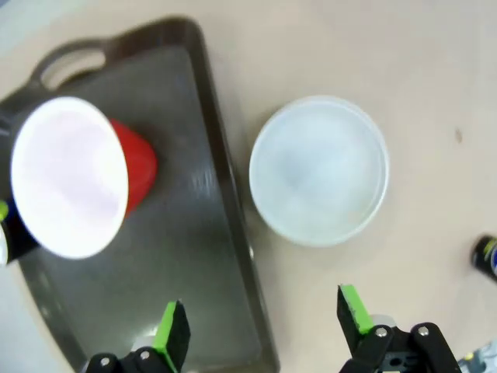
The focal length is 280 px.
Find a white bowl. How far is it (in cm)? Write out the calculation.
Location: (318, 169)
Endpoints: (319, 96), (319, 246)
Apparent span = 246 - 96 = 150 px
Real span ≈ 13.9 cm
Depth = focal length · real span / apparent span = 280 · 13.9 / 150 = 25.9 cm
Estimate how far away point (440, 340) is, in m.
0.079
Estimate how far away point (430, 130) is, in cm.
25.8
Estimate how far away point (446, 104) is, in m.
0.252
